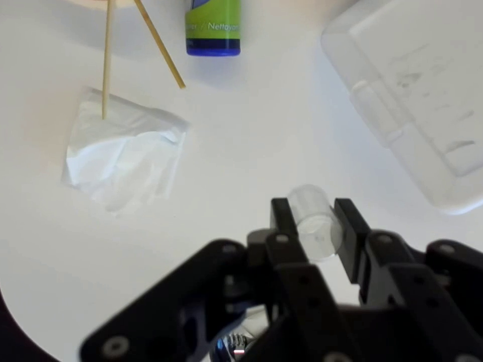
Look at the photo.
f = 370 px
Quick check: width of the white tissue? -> 11.3 centimetres
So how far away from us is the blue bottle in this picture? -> 31.6 centimetres
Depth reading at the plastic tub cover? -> 30.1 centimetres
